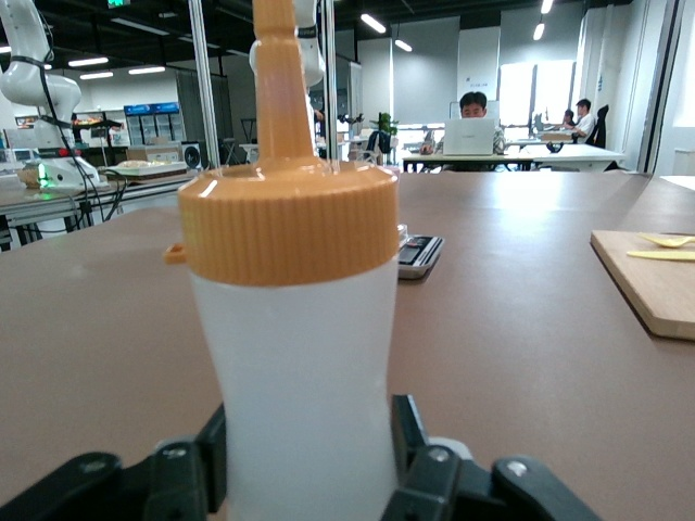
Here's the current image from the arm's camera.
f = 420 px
Would you say the surface at [307, 254] lies more than 20cm from where the camera is? (yes/no) No
So which is further, the surface at [78, 246] or the surface at [362, 208]? The surface at [78, 246]
Report the depth value at the surface at [644, 205]. I need it in cm. 89.5cm
camera to the surface at [264, 192] distance pls
I need it in cm. 7.5cm
Work out how far the surface at [586, 482] is from the camera's viewpoint. I need it in cm. 20.3cm
Tell me the distance from the viewpoint to the surface at [207, 320]. I need it in cm. 9.1cm
